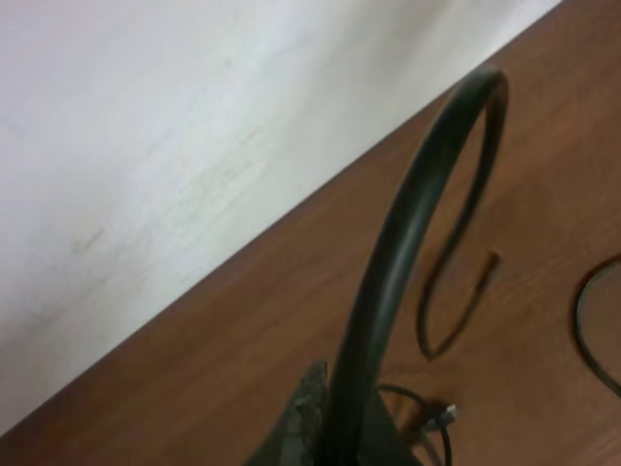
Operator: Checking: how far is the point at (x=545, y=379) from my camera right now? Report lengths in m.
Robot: Depth: 0.373 meters.
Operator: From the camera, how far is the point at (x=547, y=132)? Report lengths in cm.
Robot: Around 44.6 centimeters.
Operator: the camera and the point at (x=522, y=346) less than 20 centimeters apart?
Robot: No.
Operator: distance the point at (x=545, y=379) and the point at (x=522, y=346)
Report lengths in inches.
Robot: Around 1.4 inches.
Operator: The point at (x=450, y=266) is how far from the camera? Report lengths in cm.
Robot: About 44.2 centimeters from the camera.
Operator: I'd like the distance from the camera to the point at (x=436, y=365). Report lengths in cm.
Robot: It's roughly 41.5 centimeters from the lens.
